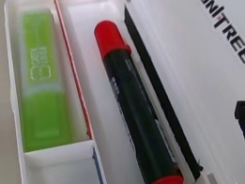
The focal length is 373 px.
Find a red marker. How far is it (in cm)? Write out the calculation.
Pixel: (136, 109)
Endpoints: (122, 115), (151, 104)
Size in the image = √((151 - 122)² + (115 - 104)²) = 31 px
Real size ≈ 1.7 cm
Distance from the camera = focal length · real size / size in the image = 373 · 1.7 / 31 = 20.5 cm
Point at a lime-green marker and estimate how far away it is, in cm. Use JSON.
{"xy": [39, 78], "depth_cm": 22.4}
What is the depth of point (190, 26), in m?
0.212
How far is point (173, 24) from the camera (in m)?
0.227
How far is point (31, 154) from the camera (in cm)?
19.4
